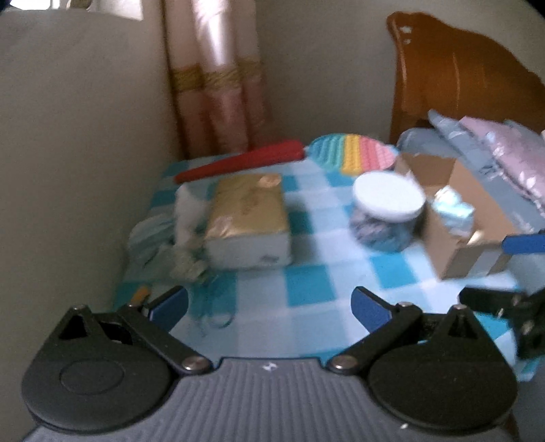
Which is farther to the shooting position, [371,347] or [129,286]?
[129,286]

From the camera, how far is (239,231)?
0.905 ft

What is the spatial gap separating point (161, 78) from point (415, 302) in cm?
67.0

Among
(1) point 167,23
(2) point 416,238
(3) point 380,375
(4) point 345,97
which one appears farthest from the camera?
(4) point 345,97

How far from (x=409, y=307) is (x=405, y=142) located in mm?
1177

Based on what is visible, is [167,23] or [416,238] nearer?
[416,238]

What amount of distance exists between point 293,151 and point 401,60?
89.0 cm

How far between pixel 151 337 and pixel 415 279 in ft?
1.00

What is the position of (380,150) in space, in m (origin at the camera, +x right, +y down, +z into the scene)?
(0.260, -0.185, 0.544)

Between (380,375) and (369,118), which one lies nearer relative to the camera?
(380,375)

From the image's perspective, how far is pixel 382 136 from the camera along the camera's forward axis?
125.5 centimetres

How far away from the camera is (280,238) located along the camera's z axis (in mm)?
279

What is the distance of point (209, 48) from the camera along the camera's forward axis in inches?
18.10

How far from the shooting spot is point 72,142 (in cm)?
21.0

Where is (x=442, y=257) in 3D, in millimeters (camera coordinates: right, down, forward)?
(217, 36, 265)

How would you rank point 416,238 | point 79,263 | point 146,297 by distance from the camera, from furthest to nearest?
point 416,238 > point 146,297 > point 79,263

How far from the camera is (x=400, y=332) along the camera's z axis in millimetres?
73

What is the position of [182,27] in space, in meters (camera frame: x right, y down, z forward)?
(-0.221, -0.508, 0.458)

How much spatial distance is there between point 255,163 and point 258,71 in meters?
0.32

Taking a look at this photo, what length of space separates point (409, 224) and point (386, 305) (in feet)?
0.74

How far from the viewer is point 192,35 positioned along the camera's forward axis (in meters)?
0.48

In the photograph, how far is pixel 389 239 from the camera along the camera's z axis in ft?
0.99

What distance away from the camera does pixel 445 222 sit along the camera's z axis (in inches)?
12.12
